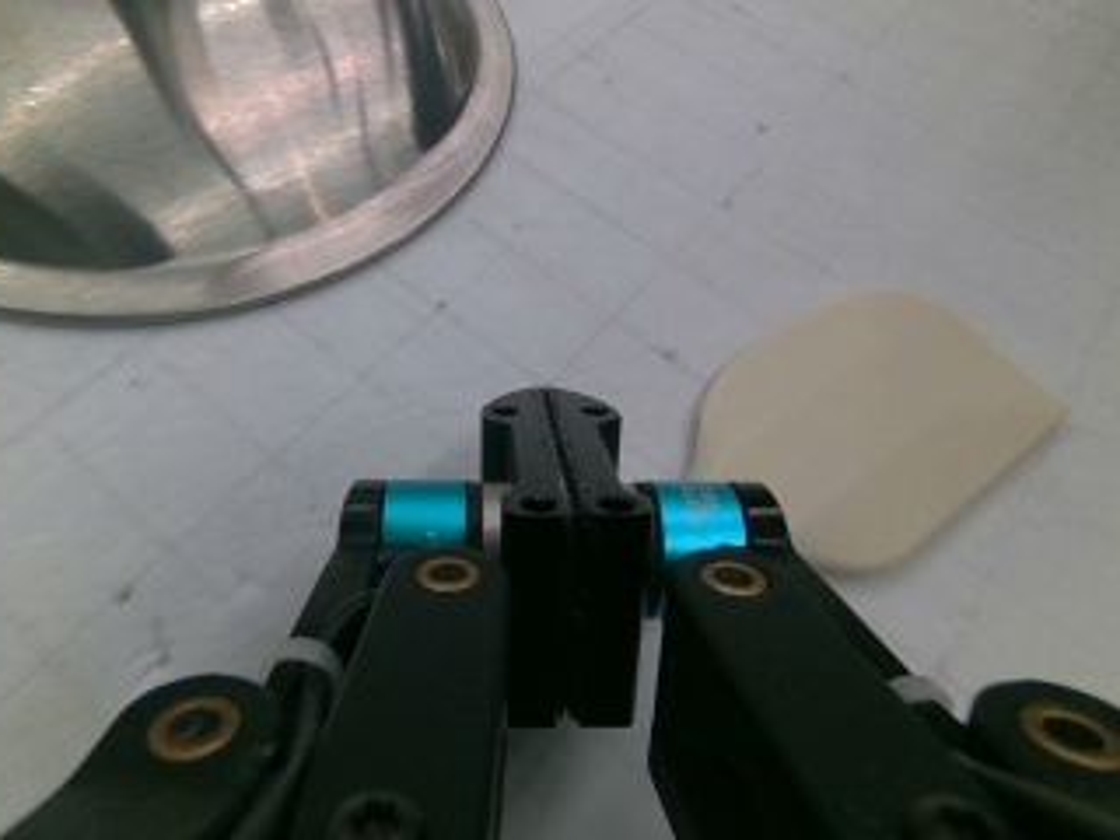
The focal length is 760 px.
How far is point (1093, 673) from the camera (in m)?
0.110
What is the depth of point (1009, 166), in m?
0.168
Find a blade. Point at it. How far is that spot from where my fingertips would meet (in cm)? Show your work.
Where the fingertips would meet: pixel (534, 470), depth ≈ 11.4 cm
Blade: pixel (869, 435), depth ≈ 12.7 cm
Forward = object depth - fingertip depth = 12.7 - 11.4 = 1.3 cm
Right of the fingertips ≈ 5.8 cm
Down from the fingertips ≈ -0.5 cm
Straight-line distance = sqrt(forward^2 + right^2 + down^2) = sqrt(1.3^2 + 5.8^2 + (-0.5)^2) = 6.0 cm
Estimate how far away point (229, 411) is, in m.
0.119
